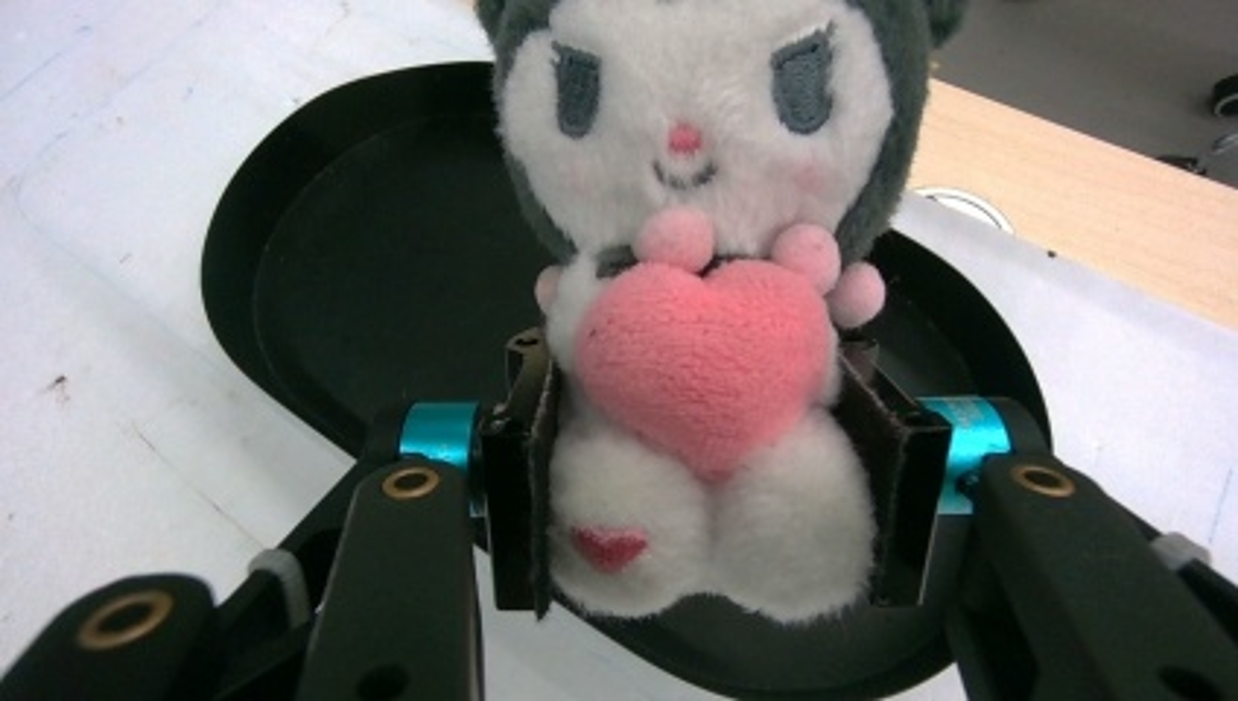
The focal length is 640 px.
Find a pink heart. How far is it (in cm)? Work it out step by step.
Pixel: (702, 349)
Edges: (614, 284), (800, 410)
Span in pixels = sqrt((800 - 614)^2 + (410 - 284)^2) = 225 px
Physical span ≈ 2.7 cm
Depth = focal length * physical span / span in pixels = 640 * 2.7 / 225 = 7.7 cm
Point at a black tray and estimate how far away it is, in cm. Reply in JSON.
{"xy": [375, 258], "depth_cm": 25.8}
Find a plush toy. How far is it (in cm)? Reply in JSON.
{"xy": [710, 118], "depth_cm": 7.6}
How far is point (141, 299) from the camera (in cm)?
26.1
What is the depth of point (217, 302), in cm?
22.7
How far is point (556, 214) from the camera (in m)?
0.09
